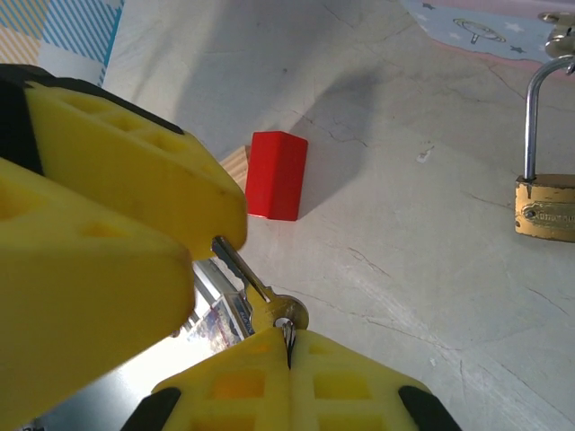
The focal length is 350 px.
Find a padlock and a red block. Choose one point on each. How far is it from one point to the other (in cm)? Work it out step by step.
Padlock: pixel (544, 195), depth ≈ 14.4 cm
Red block: pixel (278, 153), depth ≈ 23.7 cm
Offset in the image plane ≈ 11.5 cm
Depth offset = 23.7 - 14.4 = 9.3 cm
Distance = √(offset in the image plane² + depth offset²) = √(11.5² + 9.3²) = 14.8 cm
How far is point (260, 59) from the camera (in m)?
0.298
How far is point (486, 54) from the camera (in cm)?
18.0
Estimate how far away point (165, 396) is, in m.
0.061
